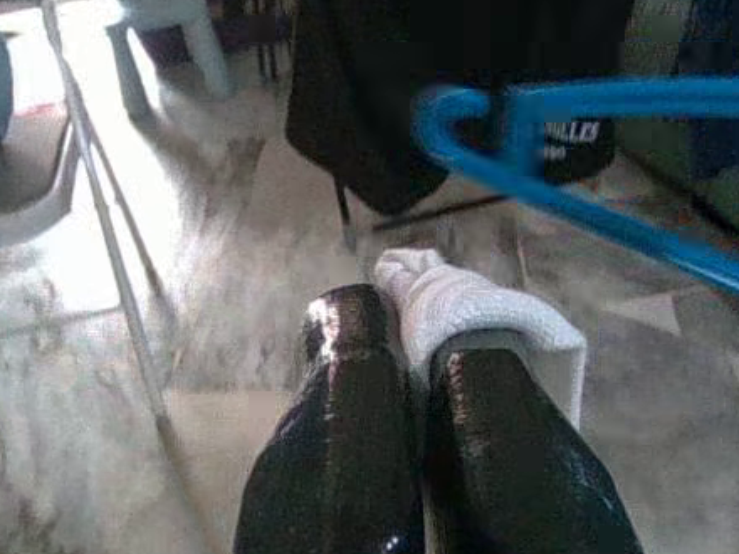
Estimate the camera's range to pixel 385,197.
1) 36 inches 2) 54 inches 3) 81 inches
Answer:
1)
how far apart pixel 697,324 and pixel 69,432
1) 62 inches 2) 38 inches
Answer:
2)
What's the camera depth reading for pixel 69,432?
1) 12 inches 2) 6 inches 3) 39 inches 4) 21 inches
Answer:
3)
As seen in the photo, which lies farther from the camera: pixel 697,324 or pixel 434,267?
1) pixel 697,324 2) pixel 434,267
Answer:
1)
